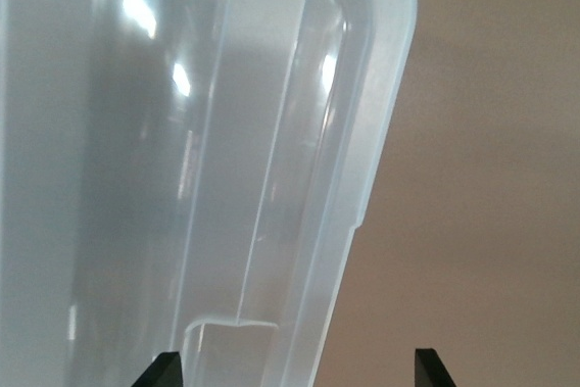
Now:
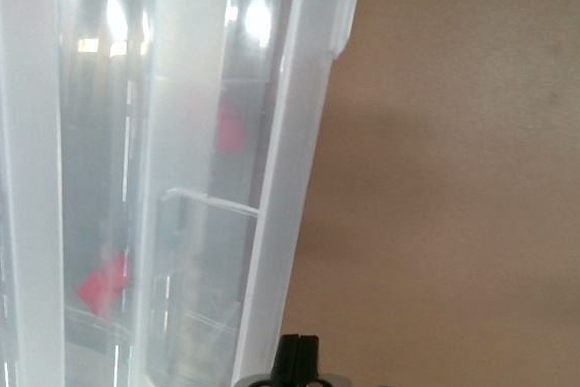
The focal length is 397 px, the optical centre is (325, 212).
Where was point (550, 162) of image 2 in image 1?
[217, 187]
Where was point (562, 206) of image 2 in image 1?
[234, 223]
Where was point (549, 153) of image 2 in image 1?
[214, 179]
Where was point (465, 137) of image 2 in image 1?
[137, 169]
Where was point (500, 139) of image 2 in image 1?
[169, 169]
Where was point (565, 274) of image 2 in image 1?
[248, 277]
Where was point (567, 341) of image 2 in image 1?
[262, 331]
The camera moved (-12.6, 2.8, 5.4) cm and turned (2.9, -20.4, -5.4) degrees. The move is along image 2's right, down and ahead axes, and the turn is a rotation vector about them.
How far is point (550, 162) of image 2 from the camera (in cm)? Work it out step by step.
Match in image 1: (217, 187)
Lens distortion: small
Without the rotation = (217, 187) rotated by (-2.9, 20.4, 5.4) degrees = (363, 205)
Parallax in x = 363 − 550 = -187 px
Pixels from centre = 363 − 325 = 38 px
Depth = (focal length × move right − pixels from centre × move ahead) / parallax = (397 × (-12.6) − 38 × 5.4) / (-187) = (-5002.2 − 205.2) / (-187) = -5207.4 / (-187) = 27.8 cm
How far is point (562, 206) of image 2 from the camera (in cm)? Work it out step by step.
Match in image 1: (234, 223)
Lens distortion: small
Without the rotation = (234, 223) rotated by (-2.9, 20.4, 5.4) degrees = (375, 241)
Parallax in x = 375 − 562 = -187 px
Pixels from centre = 375 − 325 = 50 px
Depth = (focal length × move right − pixels from centre × move ahead) / parallax = (397 × (-12.6) − 50 × 5.4) / (-187) = (-5002.2 − 270) / (-187) = -5272.2 / (-187) = 28.2 cm
